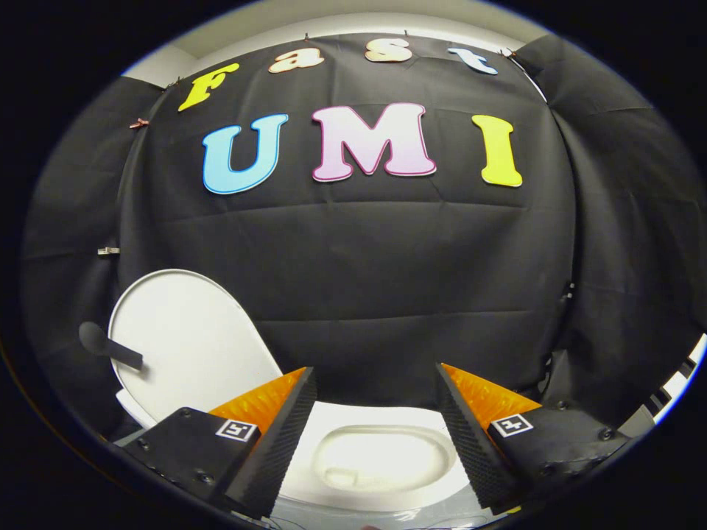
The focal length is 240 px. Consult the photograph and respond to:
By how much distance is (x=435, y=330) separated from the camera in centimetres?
72.3

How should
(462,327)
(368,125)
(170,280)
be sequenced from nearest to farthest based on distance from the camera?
(170,280), (368,125), (462,327)

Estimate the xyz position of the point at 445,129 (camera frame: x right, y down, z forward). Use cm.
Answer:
(28.8, -51.5, 63.2)

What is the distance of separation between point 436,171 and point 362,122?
298 mm

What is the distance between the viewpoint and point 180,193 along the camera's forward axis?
0.690 m

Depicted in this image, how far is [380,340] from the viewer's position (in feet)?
2.410

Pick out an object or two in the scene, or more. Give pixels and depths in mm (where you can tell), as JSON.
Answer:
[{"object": "dark handle", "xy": [109, 347]}, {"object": "toilet bowl", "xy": [375, 456]}, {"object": "small square black-and-white marker", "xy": [236, 430], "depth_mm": 62}, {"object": "black cloth wall", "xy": [368, 280], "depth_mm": 713}]

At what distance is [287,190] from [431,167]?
1.457 ft

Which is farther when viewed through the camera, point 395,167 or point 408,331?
point 408,331

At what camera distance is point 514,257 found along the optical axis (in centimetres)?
67.5

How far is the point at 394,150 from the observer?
2.150ft

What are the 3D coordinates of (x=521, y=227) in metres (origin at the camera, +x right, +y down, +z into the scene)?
(0.558, -0.154, 0.659)

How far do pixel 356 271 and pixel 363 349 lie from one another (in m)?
0.295

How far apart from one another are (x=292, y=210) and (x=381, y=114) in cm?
46.5

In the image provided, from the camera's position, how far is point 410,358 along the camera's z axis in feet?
2.429

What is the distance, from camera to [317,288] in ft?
2.371

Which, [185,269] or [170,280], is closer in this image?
[170,280]

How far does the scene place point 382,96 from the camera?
62.6cm
